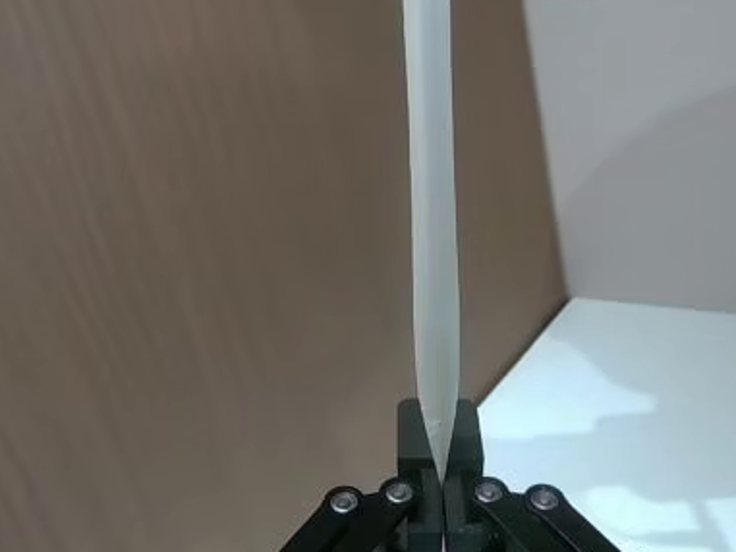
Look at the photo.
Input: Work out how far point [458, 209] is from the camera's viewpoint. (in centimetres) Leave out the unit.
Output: 64.3
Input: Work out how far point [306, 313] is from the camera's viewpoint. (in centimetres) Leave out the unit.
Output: 50.9
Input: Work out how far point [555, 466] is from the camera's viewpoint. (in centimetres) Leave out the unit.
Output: 59.4
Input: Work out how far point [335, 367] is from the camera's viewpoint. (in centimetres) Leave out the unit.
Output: 53.6
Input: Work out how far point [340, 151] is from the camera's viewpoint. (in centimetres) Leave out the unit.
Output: 52.3
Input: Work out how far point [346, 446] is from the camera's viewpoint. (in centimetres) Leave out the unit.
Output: 55.3
